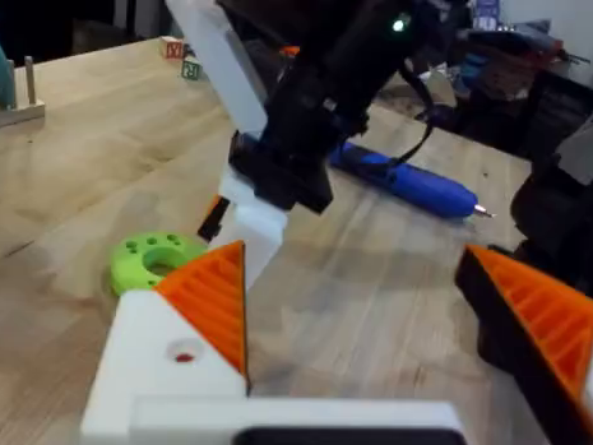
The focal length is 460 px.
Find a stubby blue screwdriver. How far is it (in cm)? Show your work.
Pixel: (429, 190)
Opposite edges: (406, 200), (419, 168)
Size in the image = √((419 − 406)² + (200 − 168)²) = 35 px
Actual size ≈ 4.4 cm
Depth = focal length × actual size ÷ size in the image = 460 × 4.4 ÷ 35 = 57.8 cm
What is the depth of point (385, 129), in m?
0.83
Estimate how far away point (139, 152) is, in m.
0.57
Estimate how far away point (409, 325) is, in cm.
42.1
